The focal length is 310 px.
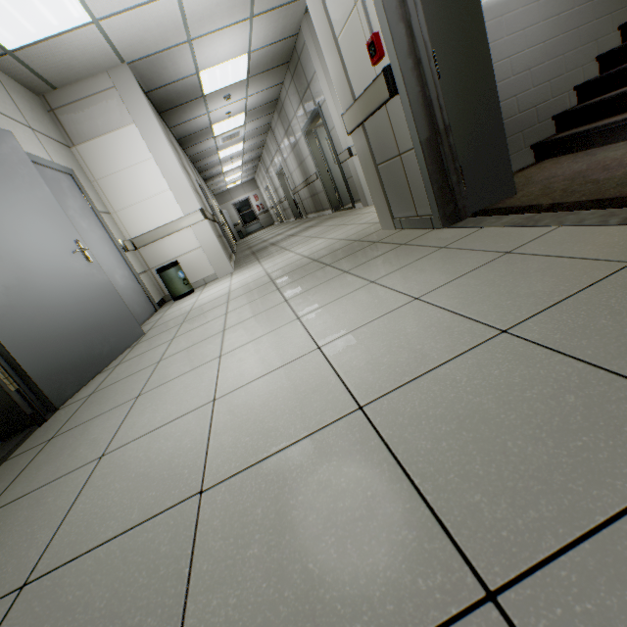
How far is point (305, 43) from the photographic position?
5.71 meters

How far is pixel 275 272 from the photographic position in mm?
3621

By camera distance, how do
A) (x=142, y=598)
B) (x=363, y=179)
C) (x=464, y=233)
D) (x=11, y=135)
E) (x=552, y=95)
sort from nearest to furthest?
(x=142, y=598), (x=464, y=233), (x=11, y=135), (x=552, y=95), (x=363, y=179)

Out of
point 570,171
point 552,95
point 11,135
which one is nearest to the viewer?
point 570,171

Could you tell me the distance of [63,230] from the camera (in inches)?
108

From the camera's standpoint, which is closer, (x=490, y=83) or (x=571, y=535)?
(x=571, y=535)

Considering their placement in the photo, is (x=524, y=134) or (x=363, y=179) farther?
(x=363, y=179)

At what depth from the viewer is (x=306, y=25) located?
5.34 m

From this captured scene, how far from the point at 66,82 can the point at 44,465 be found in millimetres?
5340

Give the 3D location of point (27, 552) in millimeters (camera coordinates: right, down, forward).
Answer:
(-851, 711, 935)

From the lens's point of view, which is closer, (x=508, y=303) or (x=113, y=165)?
(x=508, y=303)

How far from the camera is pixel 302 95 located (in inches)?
274

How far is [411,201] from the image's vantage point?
2.60 meters

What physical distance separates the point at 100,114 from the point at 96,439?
5159 mm

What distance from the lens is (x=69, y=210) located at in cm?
365

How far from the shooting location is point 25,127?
363 cm

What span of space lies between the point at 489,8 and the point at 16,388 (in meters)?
4.75

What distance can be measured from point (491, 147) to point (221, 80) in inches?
240

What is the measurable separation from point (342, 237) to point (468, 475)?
361cm

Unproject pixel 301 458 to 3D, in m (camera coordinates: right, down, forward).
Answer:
(-0.03, 0.38, 0.83)

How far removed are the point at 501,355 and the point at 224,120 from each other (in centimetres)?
961

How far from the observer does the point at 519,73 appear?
302cm

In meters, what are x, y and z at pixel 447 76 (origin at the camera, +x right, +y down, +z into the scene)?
(0.89, -1.58, 2.09)
